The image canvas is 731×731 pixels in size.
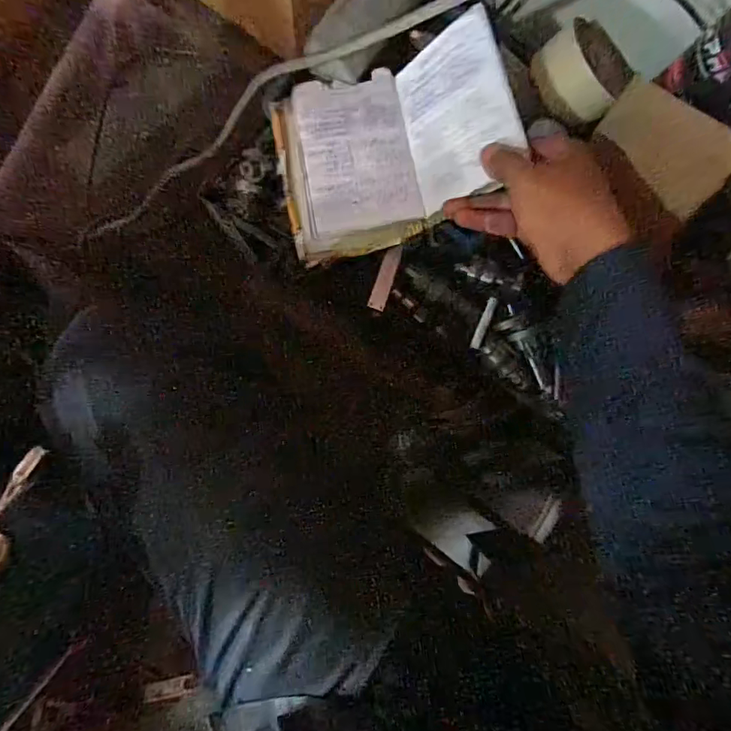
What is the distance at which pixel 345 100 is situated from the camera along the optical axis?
0.473 meters

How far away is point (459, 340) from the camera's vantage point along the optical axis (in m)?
0.523

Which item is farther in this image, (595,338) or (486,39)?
(595,338)

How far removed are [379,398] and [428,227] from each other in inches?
7.09

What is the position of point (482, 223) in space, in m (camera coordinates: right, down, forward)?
(0.098, -0.118, 0.412)

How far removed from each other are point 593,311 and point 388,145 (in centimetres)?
24.8

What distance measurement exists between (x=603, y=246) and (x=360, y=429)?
289 millimetres

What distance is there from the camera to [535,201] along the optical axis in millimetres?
356

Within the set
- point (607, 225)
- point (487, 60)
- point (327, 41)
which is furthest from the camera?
point (327, 41)

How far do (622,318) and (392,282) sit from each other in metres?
0.218

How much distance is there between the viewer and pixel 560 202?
13.61 inches

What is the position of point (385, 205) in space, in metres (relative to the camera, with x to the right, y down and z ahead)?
(0.018, -0.144, 0.445)

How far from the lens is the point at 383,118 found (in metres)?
0.467

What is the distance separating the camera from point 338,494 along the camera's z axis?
506 millimetres

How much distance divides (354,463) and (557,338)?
0.791 feet

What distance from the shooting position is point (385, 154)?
18.01 inches

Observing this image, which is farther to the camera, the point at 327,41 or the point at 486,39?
the point at 327,41

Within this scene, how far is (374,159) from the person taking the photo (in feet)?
1.499

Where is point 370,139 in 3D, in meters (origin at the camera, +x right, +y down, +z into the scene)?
(0.005, -0.211, 0.462)

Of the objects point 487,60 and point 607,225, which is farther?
point 487,60

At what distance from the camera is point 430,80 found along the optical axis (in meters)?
0.452

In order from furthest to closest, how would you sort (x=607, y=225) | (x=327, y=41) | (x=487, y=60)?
(x=327, y=41), (x=487, y=60), (x=607, y=225)

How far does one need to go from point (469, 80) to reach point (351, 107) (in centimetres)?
11.2
